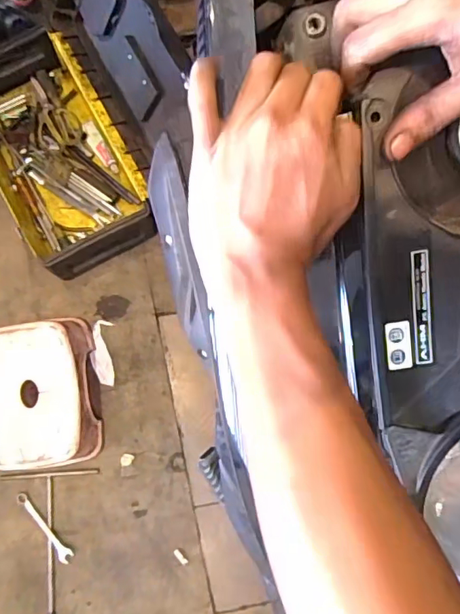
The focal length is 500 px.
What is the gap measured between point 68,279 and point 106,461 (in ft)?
1.294

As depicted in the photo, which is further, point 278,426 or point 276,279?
point 276,279

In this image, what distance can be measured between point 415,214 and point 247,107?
119 millimetres

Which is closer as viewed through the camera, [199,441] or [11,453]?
[11,453]

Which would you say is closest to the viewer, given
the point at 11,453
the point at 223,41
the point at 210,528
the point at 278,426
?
the point at 278,426

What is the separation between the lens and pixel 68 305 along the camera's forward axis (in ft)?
3.489

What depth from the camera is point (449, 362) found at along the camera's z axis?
324 millimetres

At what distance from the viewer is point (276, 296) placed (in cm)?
24.2

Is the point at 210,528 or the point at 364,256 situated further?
the point at 210,528

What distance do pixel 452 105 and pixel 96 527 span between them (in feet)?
3.326

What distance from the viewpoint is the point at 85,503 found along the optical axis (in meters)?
1.016

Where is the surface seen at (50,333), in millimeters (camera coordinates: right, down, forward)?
(-335, 49, 912)

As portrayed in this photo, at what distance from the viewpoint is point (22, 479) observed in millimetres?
1006

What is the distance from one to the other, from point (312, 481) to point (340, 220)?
0.144 metres

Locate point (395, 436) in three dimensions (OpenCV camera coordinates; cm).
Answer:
(10.5, 8.2, 31.9)

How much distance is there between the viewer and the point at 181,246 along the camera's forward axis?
689 millimetres

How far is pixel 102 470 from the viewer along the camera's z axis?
3.362ft

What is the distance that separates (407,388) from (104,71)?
93.4 cm

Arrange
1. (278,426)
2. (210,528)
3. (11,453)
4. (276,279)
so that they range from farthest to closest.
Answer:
(210,528) > (11,453) > (276,279) > (278,426)

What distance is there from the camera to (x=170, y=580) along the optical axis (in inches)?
39.43

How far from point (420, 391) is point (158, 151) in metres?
0.480

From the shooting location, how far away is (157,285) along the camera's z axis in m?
1.092

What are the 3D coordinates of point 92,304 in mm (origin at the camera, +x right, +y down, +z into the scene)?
(-301, -5, 1069)
